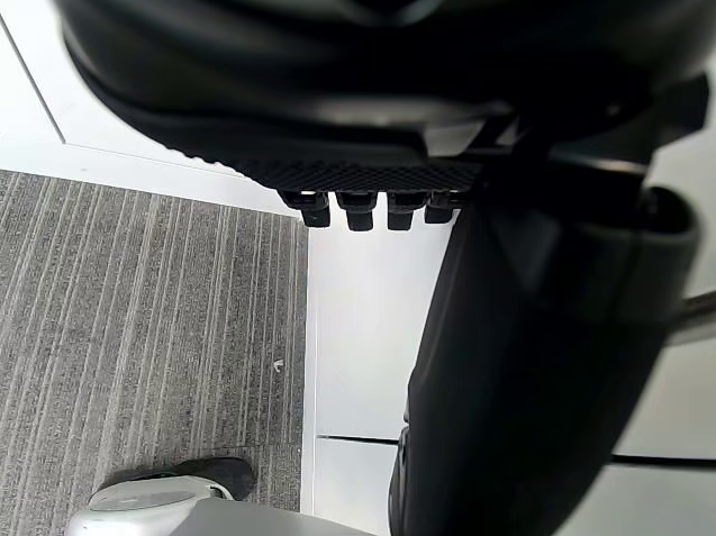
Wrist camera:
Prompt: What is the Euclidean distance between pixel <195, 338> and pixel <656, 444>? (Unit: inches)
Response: 23.4 in

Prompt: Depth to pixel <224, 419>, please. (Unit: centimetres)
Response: 52.9 cm

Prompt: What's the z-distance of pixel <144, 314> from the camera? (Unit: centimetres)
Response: 55.4 cm

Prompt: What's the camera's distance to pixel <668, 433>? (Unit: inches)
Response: 3.5 in

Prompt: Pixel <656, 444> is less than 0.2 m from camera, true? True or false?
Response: True

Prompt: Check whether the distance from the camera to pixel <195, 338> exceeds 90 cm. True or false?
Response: False

